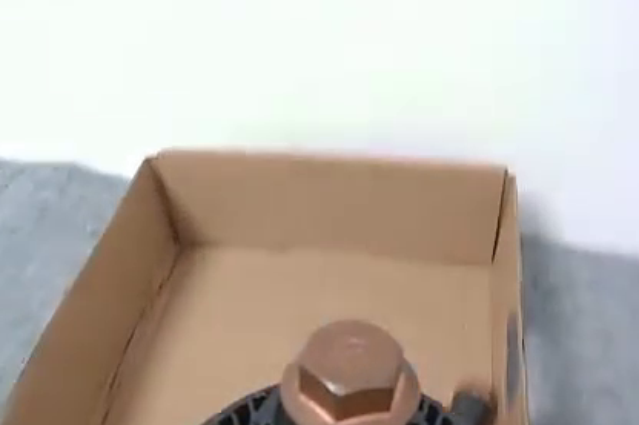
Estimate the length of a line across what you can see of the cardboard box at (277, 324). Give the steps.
Real span ≈ 21.4 cm
Edge pixels: (27, 365), (520, 286)
Span in the image = sqrt((520 - 27)^2 + (365 - 286)^2) = 499 px
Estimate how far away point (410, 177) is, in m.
0.364
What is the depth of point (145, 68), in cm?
40.2
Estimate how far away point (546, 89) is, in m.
0.354
